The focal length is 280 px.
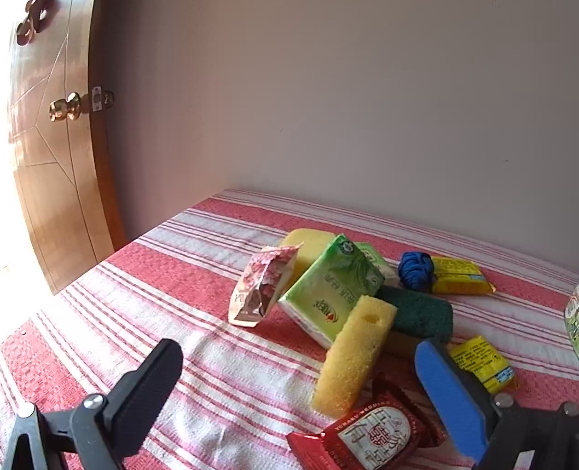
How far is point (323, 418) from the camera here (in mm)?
145

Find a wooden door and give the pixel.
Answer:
(52, 153)

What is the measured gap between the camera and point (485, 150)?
333mm

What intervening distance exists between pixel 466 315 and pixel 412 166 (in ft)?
0.822

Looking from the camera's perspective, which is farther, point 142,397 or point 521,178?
point 521,178

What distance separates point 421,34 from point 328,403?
46.0 centimetres

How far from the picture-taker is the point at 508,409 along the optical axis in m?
0.049

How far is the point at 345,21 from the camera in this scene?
33.9 centimetres

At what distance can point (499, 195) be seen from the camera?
13.63 inches

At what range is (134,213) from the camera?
0.707 meters

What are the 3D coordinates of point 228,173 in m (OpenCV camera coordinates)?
(-0.119, -0.122, 0.532)

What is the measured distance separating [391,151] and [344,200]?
0.115 metres

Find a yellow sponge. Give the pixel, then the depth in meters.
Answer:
(352, 355), 0.127 meters

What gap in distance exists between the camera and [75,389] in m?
0.137

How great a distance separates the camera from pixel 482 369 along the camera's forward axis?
147 mm

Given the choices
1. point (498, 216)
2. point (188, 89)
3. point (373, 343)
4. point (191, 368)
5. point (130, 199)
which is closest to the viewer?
point (373, 343)

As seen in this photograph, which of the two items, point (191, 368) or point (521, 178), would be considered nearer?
point (191, 368)

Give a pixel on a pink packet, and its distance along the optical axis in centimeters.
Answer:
[262,286], 19.6 centimeters

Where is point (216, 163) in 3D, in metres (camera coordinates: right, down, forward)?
(-0.144, -0.143, 0.534)

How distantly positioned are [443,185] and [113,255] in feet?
1.556

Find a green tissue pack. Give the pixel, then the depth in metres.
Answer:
[334,291], 0.190 metres

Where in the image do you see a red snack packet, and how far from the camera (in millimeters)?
(368,445), 104 millimeters
